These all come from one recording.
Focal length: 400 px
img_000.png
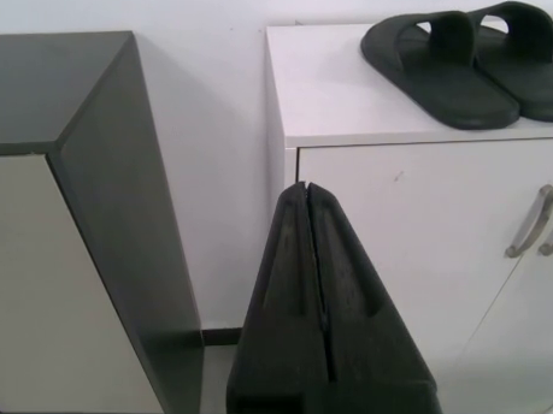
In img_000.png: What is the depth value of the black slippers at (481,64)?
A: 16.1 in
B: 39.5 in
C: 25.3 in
A
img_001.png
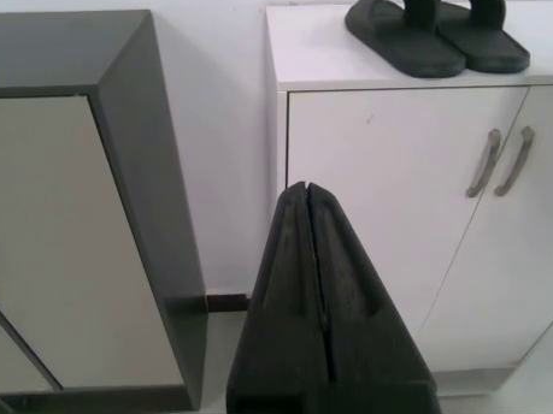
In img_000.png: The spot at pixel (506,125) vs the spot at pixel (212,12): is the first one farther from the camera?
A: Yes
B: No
B
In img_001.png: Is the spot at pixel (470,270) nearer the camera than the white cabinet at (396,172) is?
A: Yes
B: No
B
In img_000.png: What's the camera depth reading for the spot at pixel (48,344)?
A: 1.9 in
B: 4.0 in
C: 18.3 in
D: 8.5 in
C
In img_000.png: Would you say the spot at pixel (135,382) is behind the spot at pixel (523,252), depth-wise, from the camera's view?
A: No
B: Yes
B
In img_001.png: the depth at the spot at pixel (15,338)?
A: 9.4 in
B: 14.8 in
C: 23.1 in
C
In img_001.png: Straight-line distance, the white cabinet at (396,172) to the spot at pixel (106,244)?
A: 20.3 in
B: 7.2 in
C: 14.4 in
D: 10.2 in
C
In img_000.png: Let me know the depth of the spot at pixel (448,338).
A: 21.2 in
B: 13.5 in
A
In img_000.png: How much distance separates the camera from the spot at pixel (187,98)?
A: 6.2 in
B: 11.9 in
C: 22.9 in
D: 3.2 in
C
